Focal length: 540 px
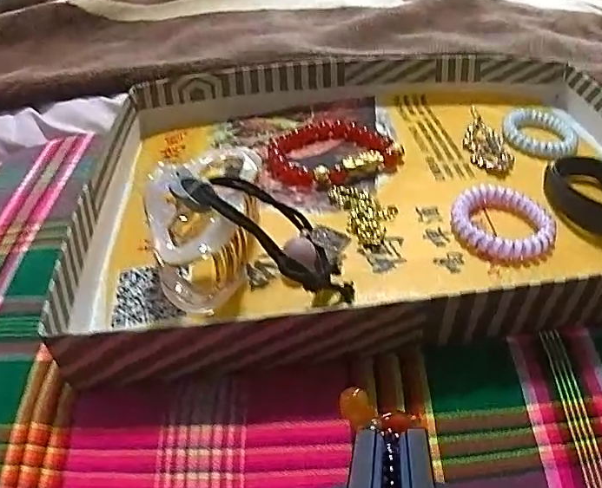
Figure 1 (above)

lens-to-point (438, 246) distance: 25.3 cm.
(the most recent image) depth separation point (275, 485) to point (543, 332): 4.1 cm.
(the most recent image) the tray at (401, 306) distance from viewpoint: 18.7 cm.
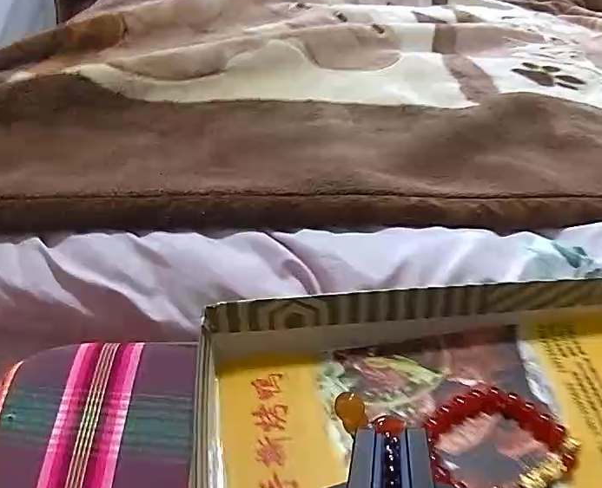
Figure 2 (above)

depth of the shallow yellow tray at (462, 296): 27.5 cm.
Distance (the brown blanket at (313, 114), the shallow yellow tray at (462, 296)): 40.3 cm.
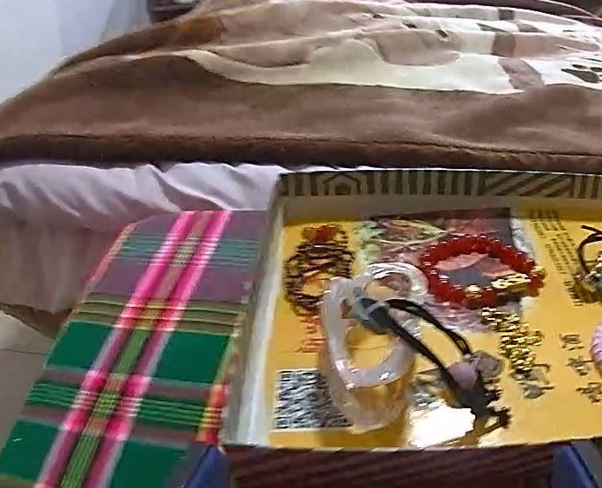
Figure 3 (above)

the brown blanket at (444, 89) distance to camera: 76.7 cm.
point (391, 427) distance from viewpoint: 23.3 cm.
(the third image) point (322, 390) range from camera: 25.6 cm.
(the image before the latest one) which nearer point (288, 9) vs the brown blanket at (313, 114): The brown blanket at (313, 114).
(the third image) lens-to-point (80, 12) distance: 177.5 cm.
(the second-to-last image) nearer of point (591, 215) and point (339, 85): Point (591, 215).
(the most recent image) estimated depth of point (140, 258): 37.3 cm.
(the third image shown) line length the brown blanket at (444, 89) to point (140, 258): 56.8 cm.
